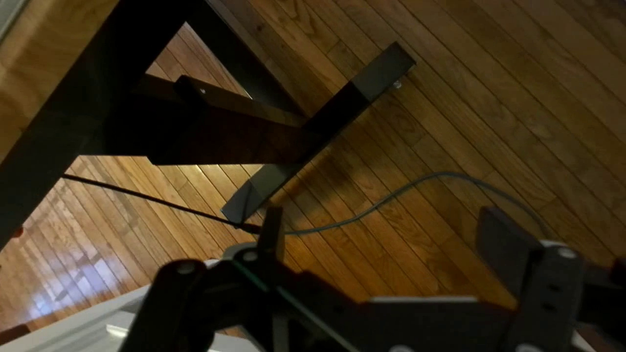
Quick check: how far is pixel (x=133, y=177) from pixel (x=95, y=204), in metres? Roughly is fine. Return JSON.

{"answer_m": 0.21}

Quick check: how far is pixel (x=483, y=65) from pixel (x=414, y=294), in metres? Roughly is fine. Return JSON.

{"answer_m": 0.67}

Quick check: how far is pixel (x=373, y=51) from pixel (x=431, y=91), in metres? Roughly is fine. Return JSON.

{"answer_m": 0.21}

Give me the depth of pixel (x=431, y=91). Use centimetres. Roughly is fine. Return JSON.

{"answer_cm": 102}

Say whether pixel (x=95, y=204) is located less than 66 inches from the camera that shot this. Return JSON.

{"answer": true}

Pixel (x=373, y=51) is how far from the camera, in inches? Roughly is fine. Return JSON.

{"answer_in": 42}

